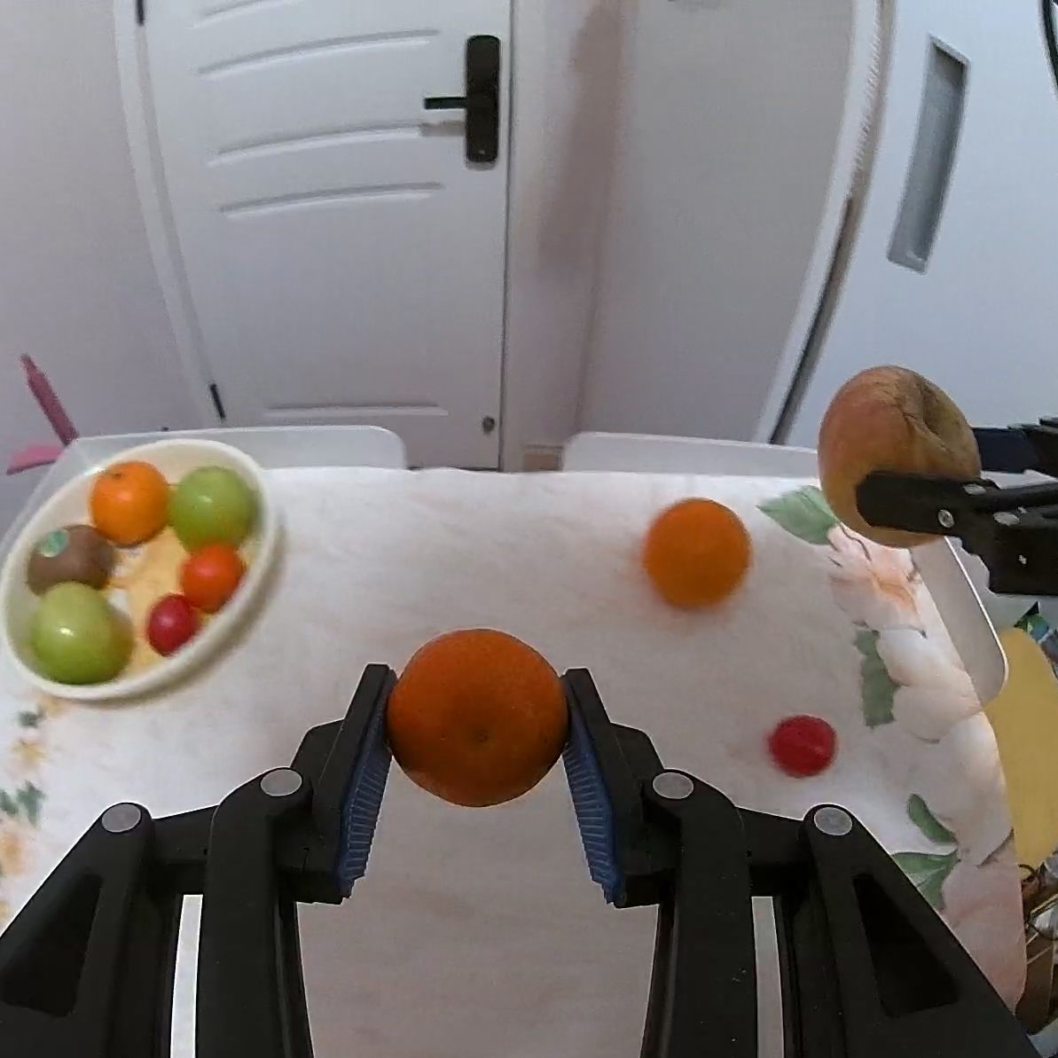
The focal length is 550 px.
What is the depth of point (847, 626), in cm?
27.7
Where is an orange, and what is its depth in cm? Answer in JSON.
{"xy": [474, 718], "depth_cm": 9.2}
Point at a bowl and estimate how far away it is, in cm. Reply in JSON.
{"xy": [174, 458], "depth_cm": 33.5}
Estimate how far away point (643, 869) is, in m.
0.060
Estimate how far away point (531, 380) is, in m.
1.273
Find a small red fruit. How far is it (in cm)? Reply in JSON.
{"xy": [804, 742], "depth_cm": 21.0}
